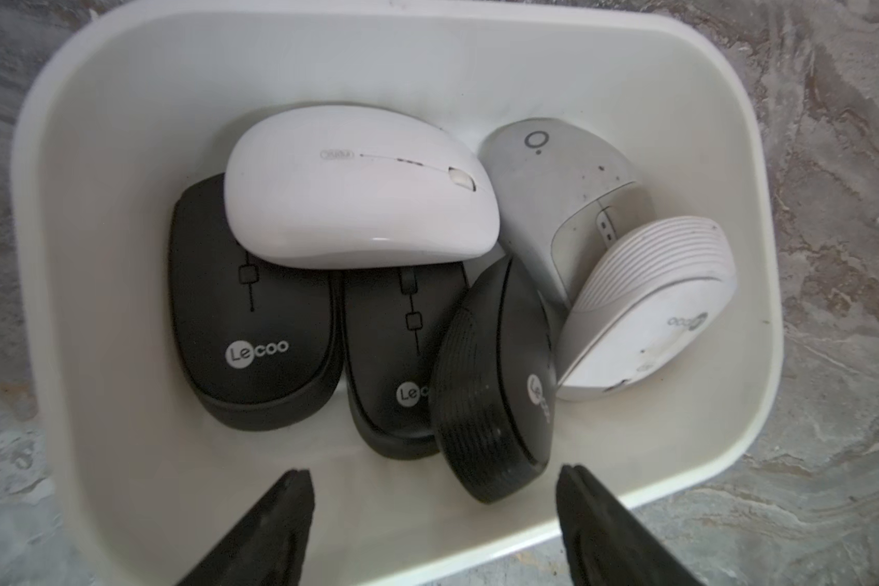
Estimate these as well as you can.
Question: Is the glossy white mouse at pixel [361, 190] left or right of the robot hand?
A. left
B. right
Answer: A

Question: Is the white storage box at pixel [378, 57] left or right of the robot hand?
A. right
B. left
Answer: B

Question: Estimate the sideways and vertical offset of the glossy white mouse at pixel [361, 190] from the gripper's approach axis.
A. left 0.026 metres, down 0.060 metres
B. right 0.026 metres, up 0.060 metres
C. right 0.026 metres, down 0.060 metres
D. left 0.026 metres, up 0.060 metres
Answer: D

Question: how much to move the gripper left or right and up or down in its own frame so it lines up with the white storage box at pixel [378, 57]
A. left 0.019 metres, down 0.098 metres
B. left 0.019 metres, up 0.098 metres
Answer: B

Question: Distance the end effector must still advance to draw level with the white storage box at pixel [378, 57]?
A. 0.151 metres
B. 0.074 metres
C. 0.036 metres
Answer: B

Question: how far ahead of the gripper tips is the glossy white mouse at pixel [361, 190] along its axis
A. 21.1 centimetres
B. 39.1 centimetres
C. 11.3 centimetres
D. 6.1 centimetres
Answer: D

